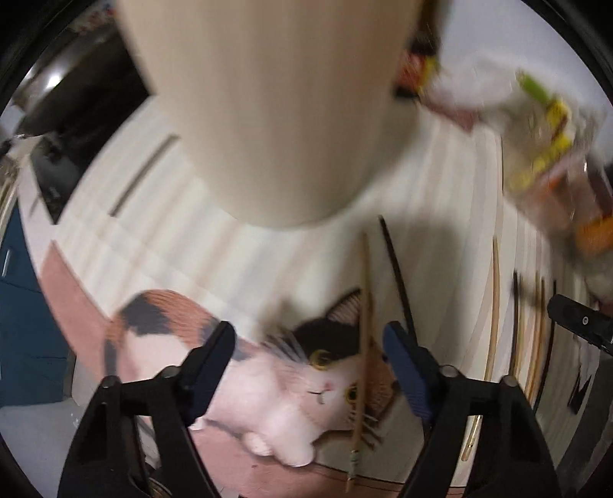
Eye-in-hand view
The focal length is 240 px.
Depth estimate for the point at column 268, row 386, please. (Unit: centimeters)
The camera is 15 centimeters from the point at column 268, row 386.

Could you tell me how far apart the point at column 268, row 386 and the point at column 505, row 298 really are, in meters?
approx 0.22 meters

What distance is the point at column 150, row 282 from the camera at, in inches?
I'd say 7 inches.

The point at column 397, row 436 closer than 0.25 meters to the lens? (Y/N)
Y

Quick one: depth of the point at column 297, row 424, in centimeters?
Estimated at 14 centimeters.

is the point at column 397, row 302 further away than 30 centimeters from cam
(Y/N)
N

